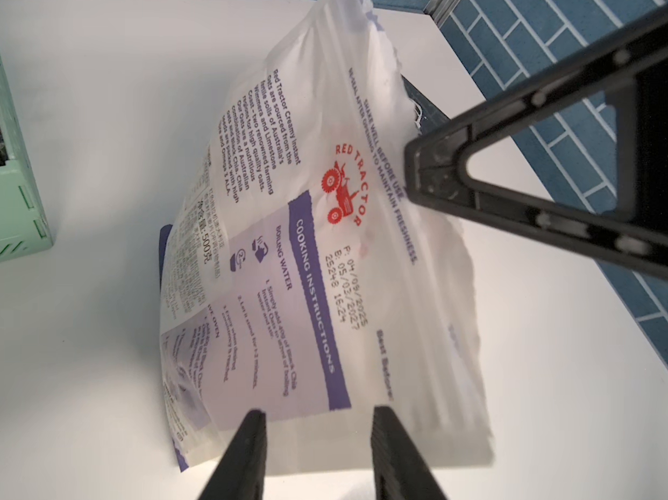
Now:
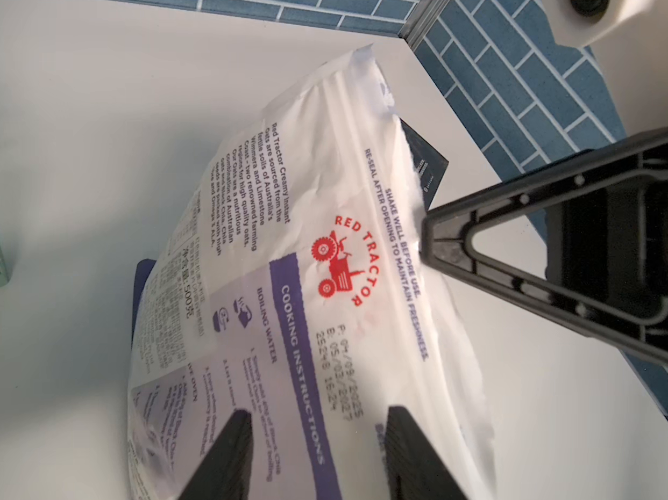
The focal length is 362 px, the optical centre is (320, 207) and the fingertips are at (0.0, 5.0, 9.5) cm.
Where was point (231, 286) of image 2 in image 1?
[251, 229]
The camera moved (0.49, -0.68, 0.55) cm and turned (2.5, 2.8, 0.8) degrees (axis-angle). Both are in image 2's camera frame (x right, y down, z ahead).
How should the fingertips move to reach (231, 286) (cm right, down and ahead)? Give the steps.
In image 1: (251, 229)
Lens distortion: small, but non-square pixels can throw off triangulation
Depth ≈ 12.4 cm
Right of the camera ≈ -3.0 cm
Down from the camera ≈ 2.5 cm
From the fingertips = (right, down, depth) - fingertips = (-3.0, 2.5, 12.4) - (0.0, 5.0, 9.5) = (-3.0, -2.5, 2.9) cm
Is that point where the fingertips would close? no
